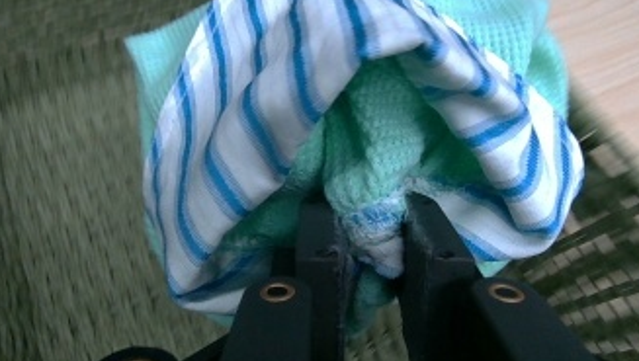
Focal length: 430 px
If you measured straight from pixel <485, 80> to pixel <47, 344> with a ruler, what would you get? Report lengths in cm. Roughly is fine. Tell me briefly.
It's about 24cm.
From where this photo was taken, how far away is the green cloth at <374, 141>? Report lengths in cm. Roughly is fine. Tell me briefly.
Roughly 9cm.
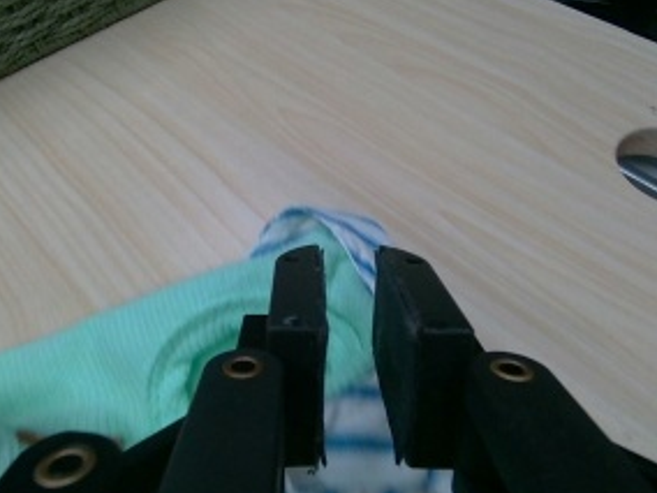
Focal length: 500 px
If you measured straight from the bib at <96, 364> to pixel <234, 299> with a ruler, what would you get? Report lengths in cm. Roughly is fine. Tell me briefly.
It's about 5cm.
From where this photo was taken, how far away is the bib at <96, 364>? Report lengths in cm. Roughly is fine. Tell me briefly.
Roughly 18cm.
